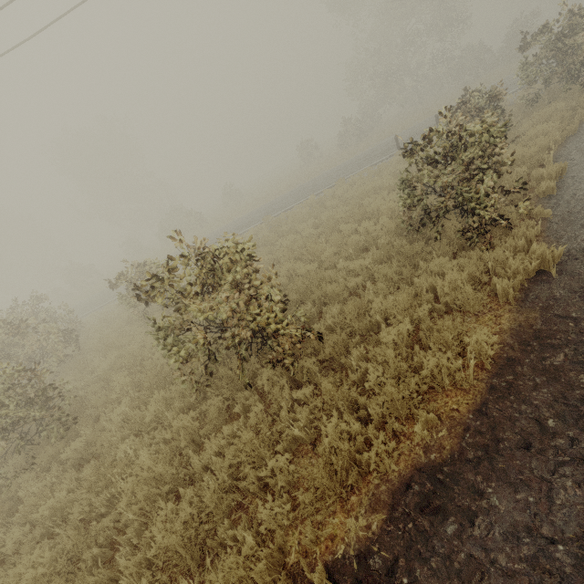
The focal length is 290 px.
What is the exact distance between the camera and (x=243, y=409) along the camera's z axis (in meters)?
5.18

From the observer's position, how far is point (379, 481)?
11.0 feet

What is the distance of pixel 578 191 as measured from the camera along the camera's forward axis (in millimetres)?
6312

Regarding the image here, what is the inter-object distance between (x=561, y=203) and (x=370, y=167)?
41.6 feet

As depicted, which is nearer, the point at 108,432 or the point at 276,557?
the point at 276,557

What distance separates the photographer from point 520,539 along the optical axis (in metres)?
2.49

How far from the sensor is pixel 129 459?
482 centimetres

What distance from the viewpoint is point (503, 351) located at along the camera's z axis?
3.98 metres

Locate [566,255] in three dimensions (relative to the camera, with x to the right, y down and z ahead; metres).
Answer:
(4.63, -0.62, 4.93)

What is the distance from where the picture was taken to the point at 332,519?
3.16m

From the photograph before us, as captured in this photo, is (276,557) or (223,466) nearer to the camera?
(276,557)

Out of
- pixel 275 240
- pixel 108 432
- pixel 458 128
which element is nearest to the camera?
pixel 458 128

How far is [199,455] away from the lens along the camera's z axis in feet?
16.0

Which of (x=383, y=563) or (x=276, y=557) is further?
(x=276, y=557)

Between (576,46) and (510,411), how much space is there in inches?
595

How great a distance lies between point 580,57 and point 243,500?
1627 centimetres

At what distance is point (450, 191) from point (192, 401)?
709 cm

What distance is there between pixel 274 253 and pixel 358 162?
1235 cm

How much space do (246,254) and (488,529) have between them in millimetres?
4476

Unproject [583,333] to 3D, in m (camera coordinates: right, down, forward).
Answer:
(3.69, 0.53, 3.70)

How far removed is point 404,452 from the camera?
3473mm

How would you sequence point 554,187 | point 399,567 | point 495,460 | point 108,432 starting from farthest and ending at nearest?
point 554,187
point 108,432
point 495,460
point 399,567
